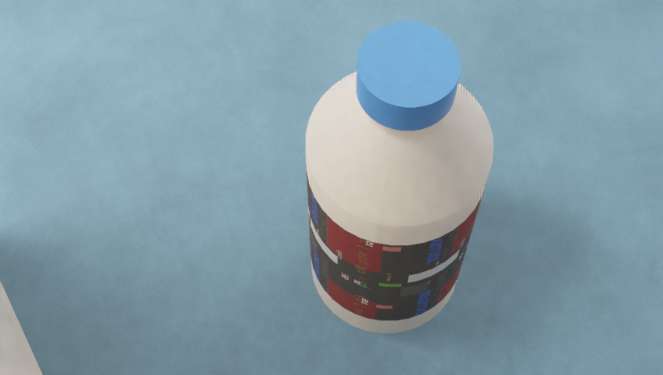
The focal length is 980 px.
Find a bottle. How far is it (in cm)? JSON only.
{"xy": [395, 180], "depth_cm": 29.9}
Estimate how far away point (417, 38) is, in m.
0.286
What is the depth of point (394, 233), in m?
0.313
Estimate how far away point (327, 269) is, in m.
0.368
